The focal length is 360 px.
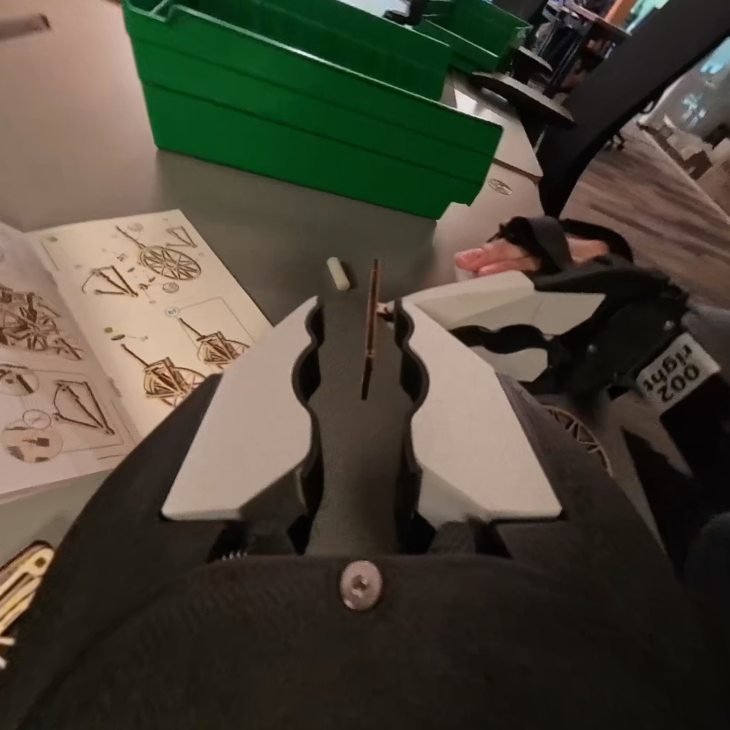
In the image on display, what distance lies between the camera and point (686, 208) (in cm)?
337.9

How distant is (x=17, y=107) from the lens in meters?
0.26

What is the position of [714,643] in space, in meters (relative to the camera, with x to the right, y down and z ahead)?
(0.248, 0.195, 0.274)

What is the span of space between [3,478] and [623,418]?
1.757 ft

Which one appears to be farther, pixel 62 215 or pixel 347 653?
pixel 62 215

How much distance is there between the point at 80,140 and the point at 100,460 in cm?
26.4

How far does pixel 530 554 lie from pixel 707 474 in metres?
0.16

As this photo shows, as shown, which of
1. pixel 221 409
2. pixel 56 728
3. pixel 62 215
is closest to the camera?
pixel 56 728

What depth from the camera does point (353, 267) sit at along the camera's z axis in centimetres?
28.2

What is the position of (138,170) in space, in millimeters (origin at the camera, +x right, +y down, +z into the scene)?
(-173, -150, 264)

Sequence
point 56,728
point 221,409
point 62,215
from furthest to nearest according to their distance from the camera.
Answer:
point 62,215
point 221,409
point 56,728

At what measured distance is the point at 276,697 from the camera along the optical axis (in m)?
0.04

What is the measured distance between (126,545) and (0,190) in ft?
0.92

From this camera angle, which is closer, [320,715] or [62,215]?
[320,715]

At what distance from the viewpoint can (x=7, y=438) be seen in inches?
4.82

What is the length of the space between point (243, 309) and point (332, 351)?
6.2 centimetres

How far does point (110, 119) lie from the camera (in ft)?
0.94

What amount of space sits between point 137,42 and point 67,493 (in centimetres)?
27.4

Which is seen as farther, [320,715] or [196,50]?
[196,50]

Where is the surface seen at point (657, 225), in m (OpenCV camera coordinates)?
(2.351, -1.142, 2.827)

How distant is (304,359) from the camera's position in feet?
0.33

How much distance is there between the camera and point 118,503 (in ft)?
0.22

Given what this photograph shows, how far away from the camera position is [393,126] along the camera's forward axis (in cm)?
27.4
